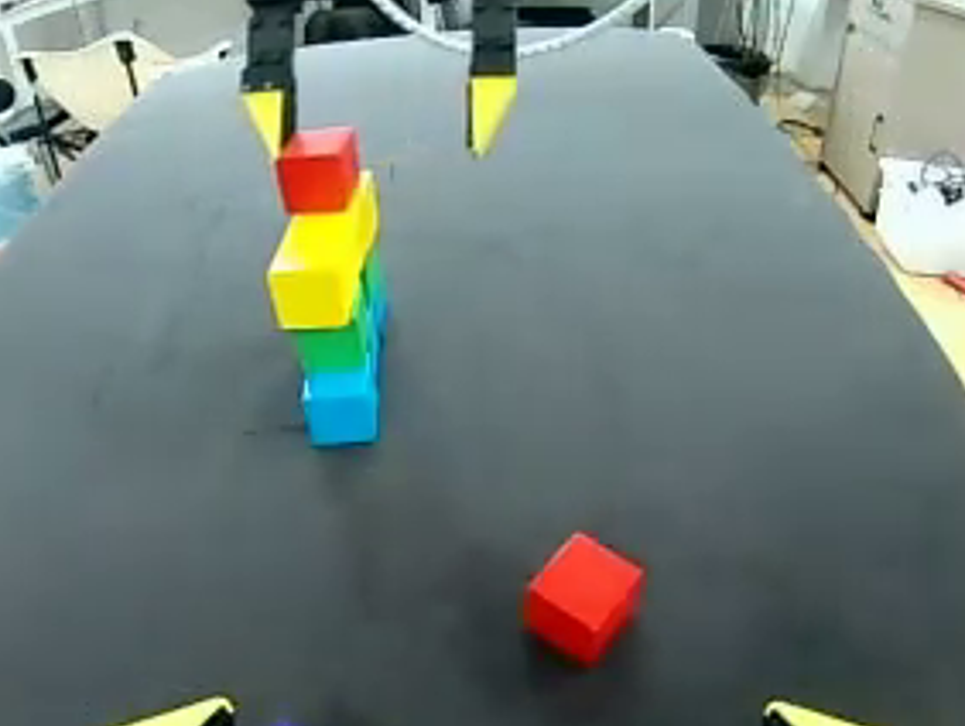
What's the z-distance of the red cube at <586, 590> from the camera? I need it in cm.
approx. 25.0 cm
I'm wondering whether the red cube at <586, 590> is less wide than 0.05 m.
yes
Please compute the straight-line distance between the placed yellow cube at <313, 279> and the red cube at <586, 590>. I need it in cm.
approx. 16.5 cm
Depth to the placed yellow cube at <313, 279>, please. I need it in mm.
approx. 285 mm
